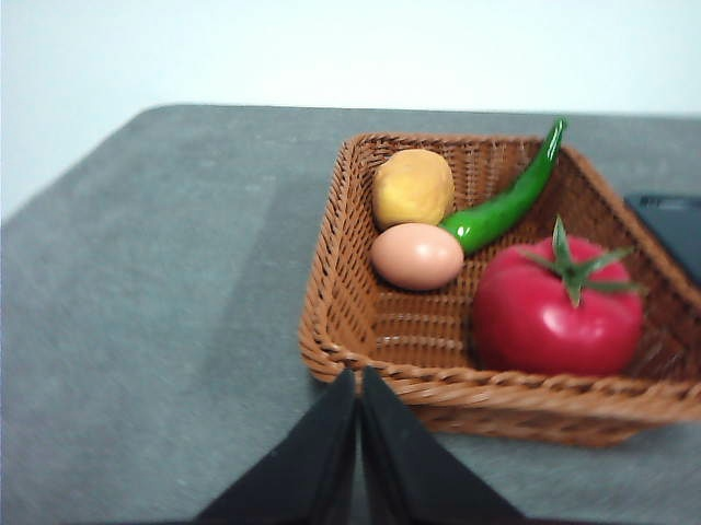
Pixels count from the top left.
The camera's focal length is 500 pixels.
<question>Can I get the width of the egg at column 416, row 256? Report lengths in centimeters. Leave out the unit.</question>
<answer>6.0</answer>
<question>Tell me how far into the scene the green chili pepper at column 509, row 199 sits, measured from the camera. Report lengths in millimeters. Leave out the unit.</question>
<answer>381</answer>
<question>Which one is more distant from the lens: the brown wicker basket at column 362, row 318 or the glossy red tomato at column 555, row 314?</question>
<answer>brown wicker basket</answer>
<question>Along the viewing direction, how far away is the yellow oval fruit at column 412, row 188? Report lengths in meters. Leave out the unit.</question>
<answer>0.348</answer>
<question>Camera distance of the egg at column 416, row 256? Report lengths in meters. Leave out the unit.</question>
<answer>0.309</answer>
